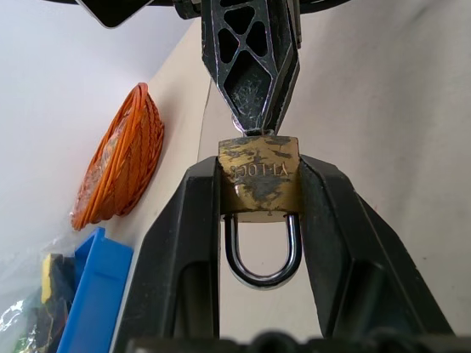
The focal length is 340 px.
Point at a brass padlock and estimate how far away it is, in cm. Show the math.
Pixel: (261, 179)
Edges: (258, 136), (262, 210)
Apparent size = √((262 − 258)² + (210 − 136)²) = 74 px
Physical size ≈ 2.0 cm
Depth = focal length × physical size / apparent size = 340 × 2.0 / 74 = 9.2 cm
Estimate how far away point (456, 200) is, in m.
0.140
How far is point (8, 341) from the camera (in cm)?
42.3
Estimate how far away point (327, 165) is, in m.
0.090
